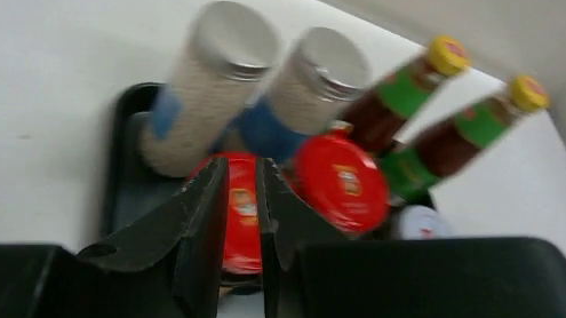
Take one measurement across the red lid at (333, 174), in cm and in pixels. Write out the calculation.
Real size ~ 6.6 cm
Endpoints: (302, 146), (383, 220)
Apparent size = sqrt((383 - 302)**2 + (220 - 146)**2) = 110 px
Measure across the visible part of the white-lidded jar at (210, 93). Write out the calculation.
Real size ~ 5.1 cm
Endpoints: (172, 74), (239, 108)
Apparent size = sqrt((239 - 172)**2 + (108 - 74)**2) = 75 px
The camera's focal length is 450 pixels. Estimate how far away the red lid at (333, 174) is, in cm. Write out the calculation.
Depth = focal length * real size / apparent size = 450 * 6.6 / 110 = 27.0 cm
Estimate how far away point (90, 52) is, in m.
0.411
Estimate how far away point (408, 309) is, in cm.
3.0
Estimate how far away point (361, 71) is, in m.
0.325
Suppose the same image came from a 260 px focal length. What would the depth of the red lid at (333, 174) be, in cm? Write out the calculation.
Depth = focal length * real size / apparent size = 260 * 6.6 / 110 = 15.6 cm
